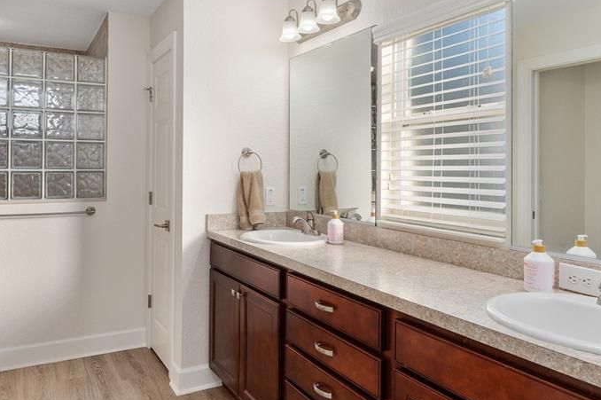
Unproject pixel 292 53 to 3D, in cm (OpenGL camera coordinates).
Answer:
(-6, 91, -283)

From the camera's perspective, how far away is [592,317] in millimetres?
1353

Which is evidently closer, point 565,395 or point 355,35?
point 565,395

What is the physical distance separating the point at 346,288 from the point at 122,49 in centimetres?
236

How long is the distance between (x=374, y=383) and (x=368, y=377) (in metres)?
0.03

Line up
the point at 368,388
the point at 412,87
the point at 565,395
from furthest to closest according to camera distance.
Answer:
the point at 412,87 → the point at 368,388 → the point at 565,395

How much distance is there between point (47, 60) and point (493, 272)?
110 inches

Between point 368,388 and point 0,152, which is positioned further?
point 0,152

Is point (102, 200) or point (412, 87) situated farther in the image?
point (102, 200)

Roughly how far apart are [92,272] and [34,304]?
40 cm

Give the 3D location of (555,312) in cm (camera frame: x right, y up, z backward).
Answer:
(70, -31, -142)

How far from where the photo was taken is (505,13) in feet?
5.59

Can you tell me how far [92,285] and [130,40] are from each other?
5.56ft

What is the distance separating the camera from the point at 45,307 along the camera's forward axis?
2.84 metres

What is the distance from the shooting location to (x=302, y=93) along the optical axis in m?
2.75

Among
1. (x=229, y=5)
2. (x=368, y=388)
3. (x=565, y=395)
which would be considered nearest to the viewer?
(x=565, y=395)

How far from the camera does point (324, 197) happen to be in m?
2.63

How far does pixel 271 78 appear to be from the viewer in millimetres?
2794

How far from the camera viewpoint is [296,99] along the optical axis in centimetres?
280

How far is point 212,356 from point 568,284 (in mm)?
1825

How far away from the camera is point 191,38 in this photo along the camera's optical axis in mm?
2479

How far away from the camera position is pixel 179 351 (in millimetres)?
2619

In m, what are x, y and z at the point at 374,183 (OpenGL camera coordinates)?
(0.35, 0.09, -2.32)
